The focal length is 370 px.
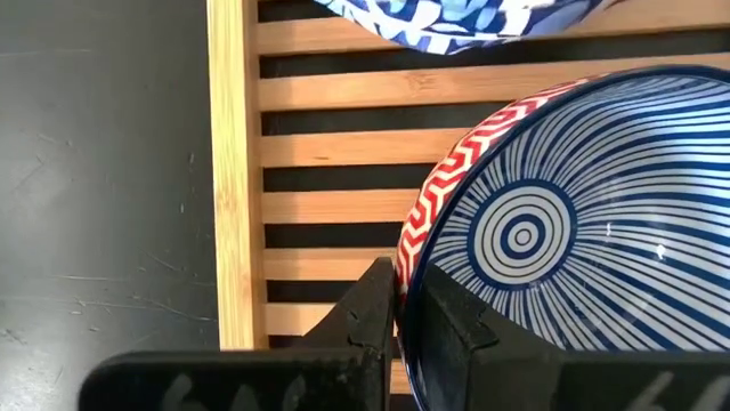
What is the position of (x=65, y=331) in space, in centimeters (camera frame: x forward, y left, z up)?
(18.6, 15.5, -6.2)

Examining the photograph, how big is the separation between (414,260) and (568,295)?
2.96 inches

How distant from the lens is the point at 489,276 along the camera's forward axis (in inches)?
5.06

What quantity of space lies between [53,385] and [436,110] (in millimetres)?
232

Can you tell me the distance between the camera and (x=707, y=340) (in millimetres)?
118

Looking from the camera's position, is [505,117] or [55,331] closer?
[505,117]

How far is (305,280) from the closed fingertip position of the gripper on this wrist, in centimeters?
6.5

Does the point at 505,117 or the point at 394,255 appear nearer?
the point at 505,117

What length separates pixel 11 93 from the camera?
0.186 m

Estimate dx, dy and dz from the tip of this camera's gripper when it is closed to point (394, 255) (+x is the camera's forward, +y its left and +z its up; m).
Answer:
(0.042, 0.000, 0.000)

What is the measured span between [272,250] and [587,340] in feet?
0.417

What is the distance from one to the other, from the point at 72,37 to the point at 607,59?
0.246 meters

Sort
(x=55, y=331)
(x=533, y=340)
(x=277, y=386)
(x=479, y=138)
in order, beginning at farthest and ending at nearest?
(x=55, y=331)
(x=479, y=138)
(x=533, y=340)
(x=277, y=386)

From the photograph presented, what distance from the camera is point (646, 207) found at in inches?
4.87

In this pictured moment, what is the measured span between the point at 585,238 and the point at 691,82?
0.055 m

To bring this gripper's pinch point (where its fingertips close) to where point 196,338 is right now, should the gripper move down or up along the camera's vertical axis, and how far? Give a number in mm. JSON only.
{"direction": "down", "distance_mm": 44}

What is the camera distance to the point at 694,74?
0.098 meters

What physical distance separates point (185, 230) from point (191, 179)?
0.080 feet

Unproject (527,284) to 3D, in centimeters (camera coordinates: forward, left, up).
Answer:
(13.1, -5.7, -2.7)

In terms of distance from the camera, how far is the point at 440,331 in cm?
7.1

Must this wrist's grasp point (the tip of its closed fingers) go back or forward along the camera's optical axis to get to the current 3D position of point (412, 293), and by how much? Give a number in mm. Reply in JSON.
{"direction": "back", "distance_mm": 22}

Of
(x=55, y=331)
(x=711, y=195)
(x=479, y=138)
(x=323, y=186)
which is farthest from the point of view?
(x=55, y=331)

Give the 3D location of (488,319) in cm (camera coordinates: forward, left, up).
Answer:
(6.8, -2.2, -2.0)

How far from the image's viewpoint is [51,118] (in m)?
0.185

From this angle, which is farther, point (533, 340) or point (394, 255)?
point (394, 255)

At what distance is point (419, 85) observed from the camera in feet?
0.489

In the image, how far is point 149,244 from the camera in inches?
7.10
